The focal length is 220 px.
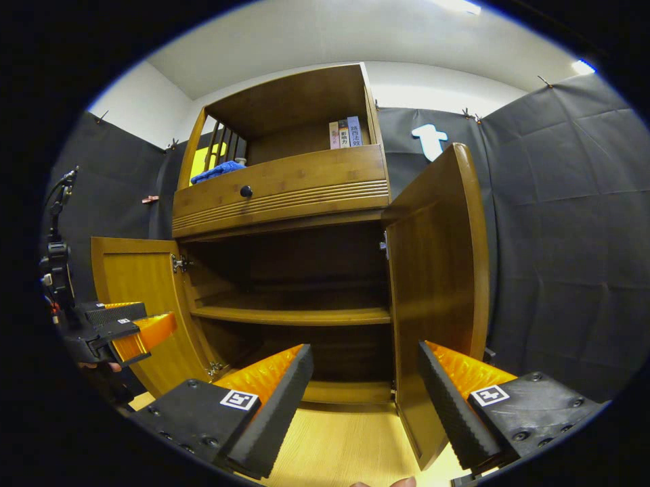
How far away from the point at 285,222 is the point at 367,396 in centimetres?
53.1

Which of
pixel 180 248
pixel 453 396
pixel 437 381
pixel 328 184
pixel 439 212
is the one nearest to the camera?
pixel 453 396

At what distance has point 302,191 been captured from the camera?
416 millimetres

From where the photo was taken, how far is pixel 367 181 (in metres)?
0.39

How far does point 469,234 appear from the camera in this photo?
104mm

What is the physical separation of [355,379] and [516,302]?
0.85 metres

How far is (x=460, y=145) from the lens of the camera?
10.3 cm

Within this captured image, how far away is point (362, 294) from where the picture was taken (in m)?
0.60

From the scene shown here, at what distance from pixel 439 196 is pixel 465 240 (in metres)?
0.05

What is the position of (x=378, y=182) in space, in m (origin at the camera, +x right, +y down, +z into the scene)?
(0.098, -0.130, 0.383)

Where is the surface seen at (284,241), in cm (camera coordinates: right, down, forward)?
(-15.4, -0.8, 81.6)

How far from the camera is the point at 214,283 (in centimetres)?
65.2

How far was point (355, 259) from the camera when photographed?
0.76 metres

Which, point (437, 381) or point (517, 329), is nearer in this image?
point (437, 381)

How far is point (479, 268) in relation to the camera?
0.10m

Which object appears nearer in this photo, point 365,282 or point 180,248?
point 180,248

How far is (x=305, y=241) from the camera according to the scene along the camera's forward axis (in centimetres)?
80.0

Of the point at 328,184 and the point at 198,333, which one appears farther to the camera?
the point at 198,333

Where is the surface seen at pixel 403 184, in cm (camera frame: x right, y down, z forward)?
(35.2, -31.4, 92.0)

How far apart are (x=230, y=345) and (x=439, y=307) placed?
741 millimetres

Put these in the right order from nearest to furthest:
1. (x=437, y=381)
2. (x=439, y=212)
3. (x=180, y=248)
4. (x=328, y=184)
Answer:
(x=437, y=381)
(x=439, y=212)
(x=328, y=184)
(x=180, y=248)

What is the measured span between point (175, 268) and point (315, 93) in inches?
30.12

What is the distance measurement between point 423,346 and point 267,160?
0.95 m
